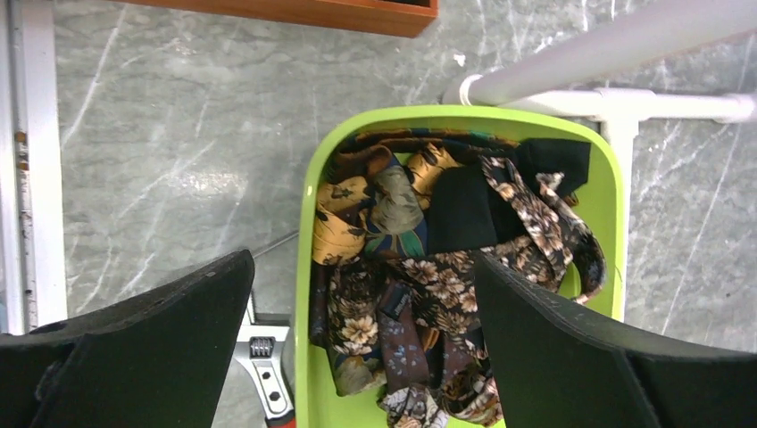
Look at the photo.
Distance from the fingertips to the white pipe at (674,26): 16.1 cm.
